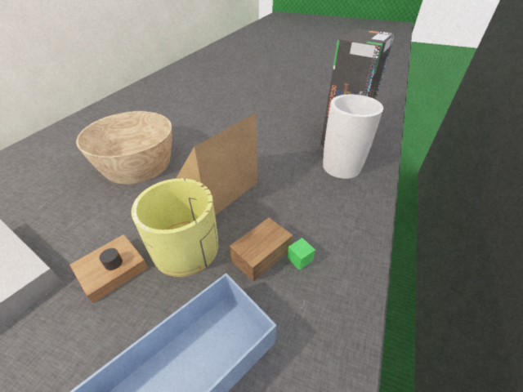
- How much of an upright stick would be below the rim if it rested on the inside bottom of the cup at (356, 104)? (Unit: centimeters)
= 10.1
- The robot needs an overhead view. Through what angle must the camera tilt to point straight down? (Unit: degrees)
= 47
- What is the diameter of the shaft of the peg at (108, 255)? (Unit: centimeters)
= 1.8
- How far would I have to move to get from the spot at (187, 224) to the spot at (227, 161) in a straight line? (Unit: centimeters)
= 9.5
